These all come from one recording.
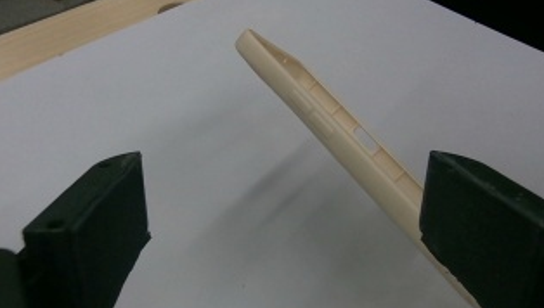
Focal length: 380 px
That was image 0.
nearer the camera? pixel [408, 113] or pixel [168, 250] pixel [168, 250]
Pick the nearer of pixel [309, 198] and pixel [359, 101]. pixel [309, 198]
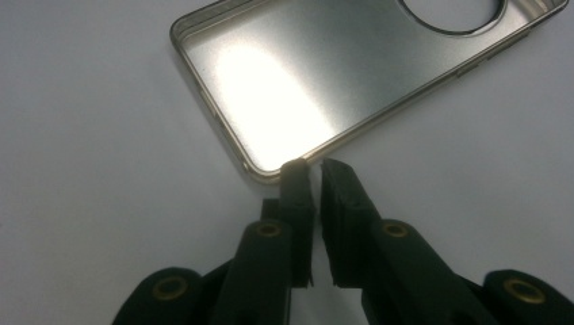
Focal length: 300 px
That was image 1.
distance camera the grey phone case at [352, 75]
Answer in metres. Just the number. 0.131
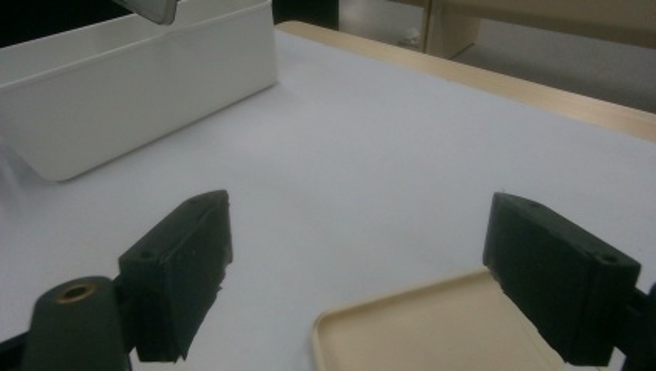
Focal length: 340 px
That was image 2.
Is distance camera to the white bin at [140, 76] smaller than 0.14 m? no
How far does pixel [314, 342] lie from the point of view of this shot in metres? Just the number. 0.184
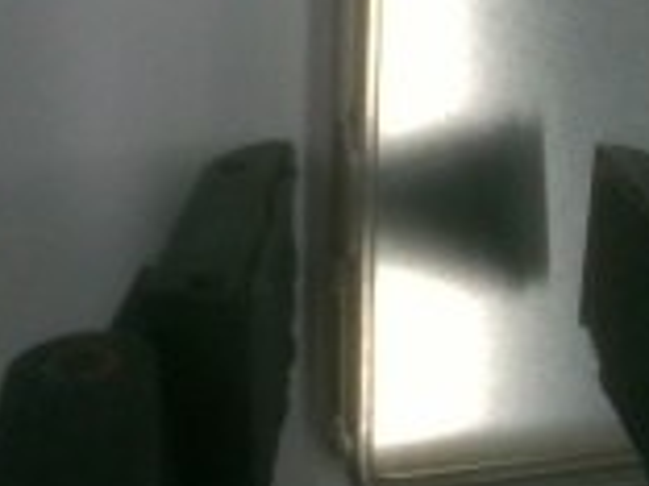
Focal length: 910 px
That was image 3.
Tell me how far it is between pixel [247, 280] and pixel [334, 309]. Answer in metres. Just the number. 0.045
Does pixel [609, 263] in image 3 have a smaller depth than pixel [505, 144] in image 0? yes
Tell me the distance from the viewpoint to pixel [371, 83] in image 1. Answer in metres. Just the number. 0.131
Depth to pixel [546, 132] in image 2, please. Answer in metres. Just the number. 0.310
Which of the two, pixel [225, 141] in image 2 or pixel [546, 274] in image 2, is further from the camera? pixel [225, 141] in image 2
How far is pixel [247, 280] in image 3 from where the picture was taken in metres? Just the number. 0.071
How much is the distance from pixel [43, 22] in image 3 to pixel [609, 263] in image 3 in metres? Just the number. 0.065
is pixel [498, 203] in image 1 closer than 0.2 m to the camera yes
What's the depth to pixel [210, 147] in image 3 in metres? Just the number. 0.106
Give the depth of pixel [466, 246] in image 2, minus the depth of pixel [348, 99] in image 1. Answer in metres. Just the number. 0.098
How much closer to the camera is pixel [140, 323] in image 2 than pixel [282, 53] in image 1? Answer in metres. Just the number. 0.068
